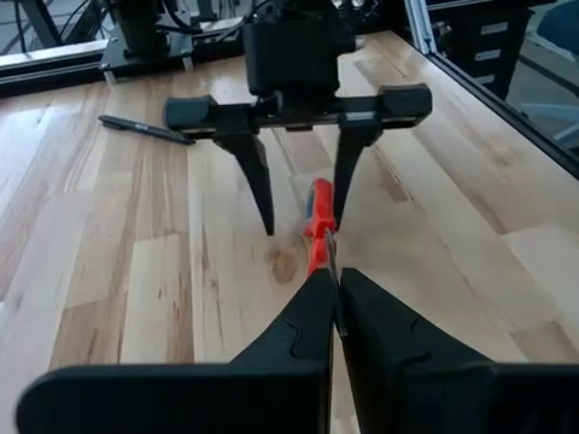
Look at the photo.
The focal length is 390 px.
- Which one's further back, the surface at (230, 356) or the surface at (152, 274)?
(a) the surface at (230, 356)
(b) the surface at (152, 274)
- b
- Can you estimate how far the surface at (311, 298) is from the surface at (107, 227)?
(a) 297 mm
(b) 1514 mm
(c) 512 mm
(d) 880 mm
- a
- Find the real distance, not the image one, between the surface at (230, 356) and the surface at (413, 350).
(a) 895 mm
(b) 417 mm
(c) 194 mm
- c
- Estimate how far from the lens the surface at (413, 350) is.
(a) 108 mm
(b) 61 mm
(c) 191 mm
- b
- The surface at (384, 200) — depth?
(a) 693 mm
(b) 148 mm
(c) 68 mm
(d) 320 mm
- d
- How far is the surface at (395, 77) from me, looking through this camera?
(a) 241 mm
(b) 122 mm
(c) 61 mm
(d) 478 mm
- d
